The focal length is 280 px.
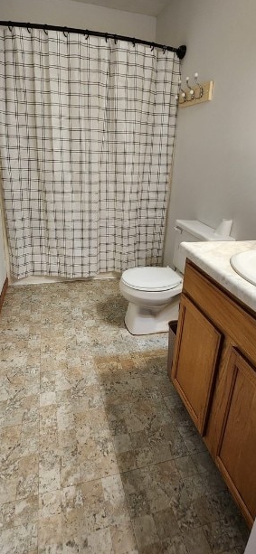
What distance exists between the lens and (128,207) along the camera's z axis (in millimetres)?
2367

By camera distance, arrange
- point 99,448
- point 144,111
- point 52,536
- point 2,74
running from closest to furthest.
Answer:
point 52,536
point 99,448
point 2,74
point 144,111

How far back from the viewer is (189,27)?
71.0 inches

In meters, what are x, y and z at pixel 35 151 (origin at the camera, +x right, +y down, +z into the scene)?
(-0.69, -0.94, 2.04)

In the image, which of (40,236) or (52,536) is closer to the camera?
(52,536)

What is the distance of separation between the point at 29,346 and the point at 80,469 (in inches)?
32.8

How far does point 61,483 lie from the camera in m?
1.12

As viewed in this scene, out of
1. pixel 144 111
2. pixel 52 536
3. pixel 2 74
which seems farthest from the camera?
pixel 144 111

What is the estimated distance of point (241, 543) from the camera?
99cm

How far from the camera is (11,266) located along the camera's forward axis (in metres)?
2.39

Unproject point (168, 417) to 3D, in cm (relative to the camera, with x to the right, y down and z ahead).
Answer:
(19, 65, 139)

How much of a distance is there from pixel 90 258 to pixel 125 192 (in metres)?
0.65

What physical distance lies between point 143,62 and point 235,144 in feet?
3.54

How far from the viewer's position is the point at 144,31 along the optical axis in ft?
7.40

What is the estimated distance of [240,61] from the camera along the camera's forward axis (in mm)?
1406

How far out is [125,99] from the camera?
2.03m

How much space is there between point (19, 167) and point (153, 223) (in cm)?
119

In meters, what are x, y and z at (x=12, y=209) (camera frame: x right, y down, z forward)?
(-0.89, -0.53, 2.16)

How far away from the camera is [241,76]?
4.61 feet

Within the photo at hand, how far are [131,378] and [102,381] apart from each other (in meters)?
0.16

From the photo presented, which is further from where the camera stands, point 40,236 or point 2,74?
point 40,236

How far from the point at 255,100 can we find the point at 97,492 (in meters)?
1.84

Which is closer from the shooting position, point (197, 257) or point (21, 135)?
point (197, 257)
